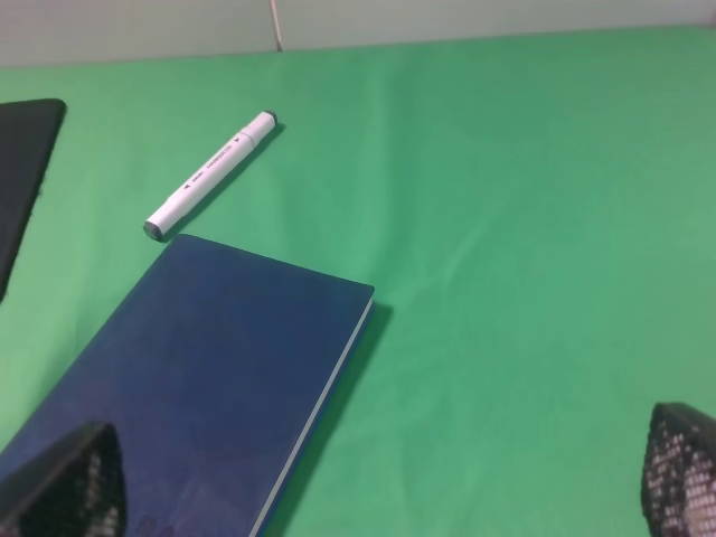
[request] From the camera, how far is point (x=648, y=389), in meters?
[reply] The depth is 0.41 meters.
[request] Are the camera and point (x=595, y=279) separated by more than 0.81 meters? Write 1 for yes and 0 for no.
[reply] 0
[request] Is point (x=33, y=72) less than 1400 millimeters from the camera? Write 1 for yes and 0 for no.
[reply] 1
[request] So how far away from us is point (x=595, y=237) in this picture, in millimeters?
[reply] Depth: 487 millimeters.
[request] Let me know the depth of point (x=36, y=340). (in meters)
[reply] It's about 0.46 meters away.
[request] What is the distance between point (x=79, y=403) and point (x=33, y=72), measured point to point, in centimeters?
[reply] About 41 centimeters.
